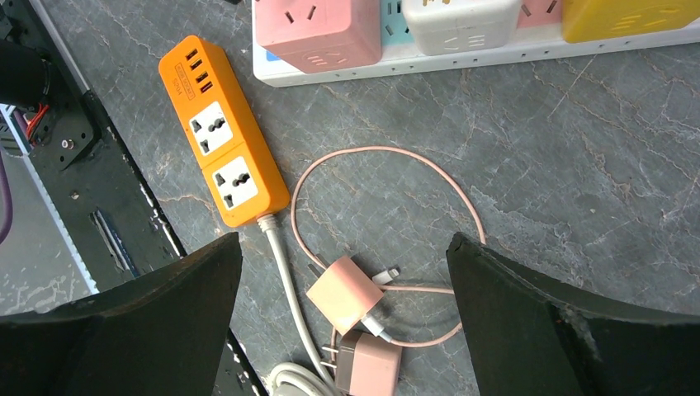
[request] What's the z-distance of point (182,292) from the camera?
A: 50 mm B: 95 mm
[reply] B
[request] checking depth order, point (129,316) or point (317,132) nearer the camera?
A: point (317,132) B: point (129,316)
[reply] B
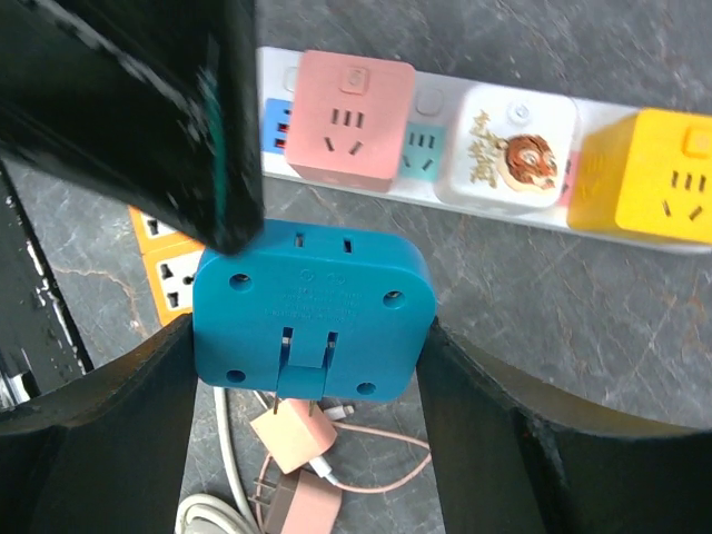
[request] What's the z-distance of point (590,379) from the camera?
A: 198 mm B: 583 mm C: 115 mm D: 339 mm
[reply] D
[request] checking depth order, point (209,86) or point (319,145) nearer the camera?
A: point (319,145) B: point (209,86)
[reply] B
